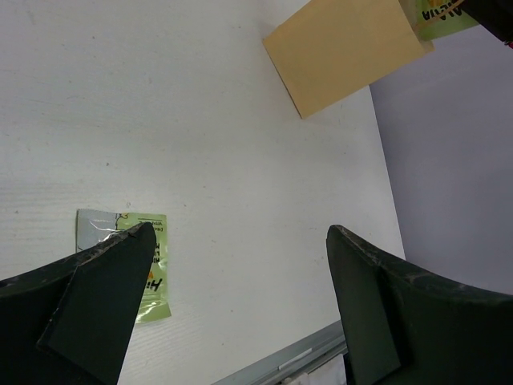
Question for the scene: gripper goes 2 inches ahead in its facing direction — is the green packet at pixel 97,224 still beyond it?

Yes

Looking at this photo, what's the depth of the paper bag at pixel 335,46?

18.2 inches

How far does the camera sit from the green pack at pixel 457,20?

15.4 inches

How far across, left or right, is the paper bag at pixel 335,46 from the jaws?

Right: 5.1 inches

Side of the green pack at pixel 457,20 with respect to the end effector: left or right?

Right

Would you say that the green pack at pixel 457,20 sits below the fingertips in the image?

No

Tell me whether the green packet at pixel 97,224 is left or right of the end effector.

Left

